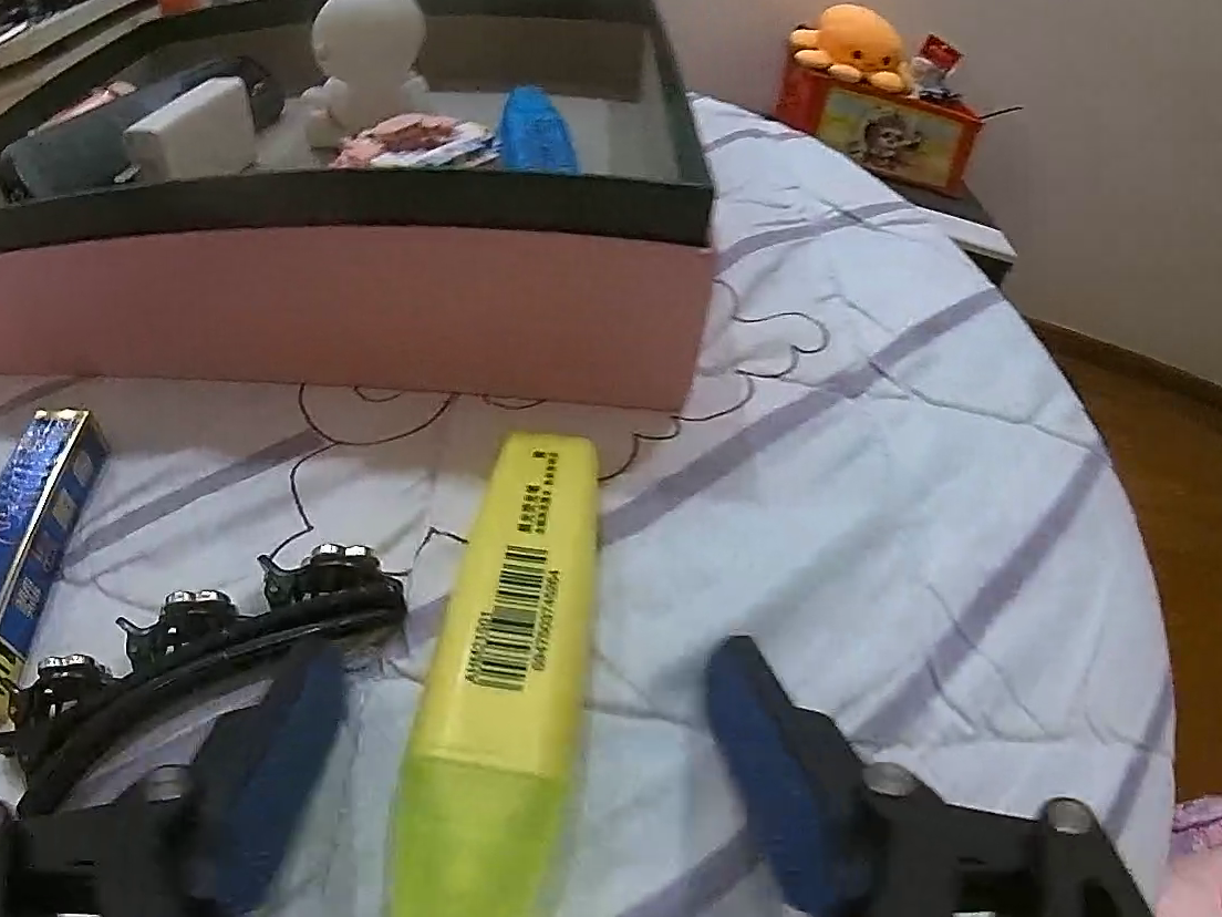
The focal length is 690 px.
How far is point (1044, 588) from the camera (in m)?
0.127
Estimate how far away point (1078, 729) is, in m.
0.104
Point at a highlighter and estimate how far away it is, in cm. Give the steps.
Pixel: (507, 691)
Edge pixels: (420, 695), (582, 726)
Size in pixels = sqrt((582 - 420)^2 + (726 - 695)^2) = 165 px
Actual size: about 2.5 cm
Distance = focal length * actual size / size in pixels = 690 * 2.5 / 165 = 10.5 cm
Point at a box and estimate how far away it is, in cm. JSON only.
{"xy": [313, 315], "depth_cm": 15.2}
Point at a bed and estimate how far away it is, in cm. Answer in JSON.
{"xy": [867, 492], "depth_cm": 14.6}
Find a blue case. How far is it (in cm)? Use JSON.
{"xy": [535, 126], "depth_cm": 23.1}
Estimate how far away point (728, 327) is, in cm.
18.2
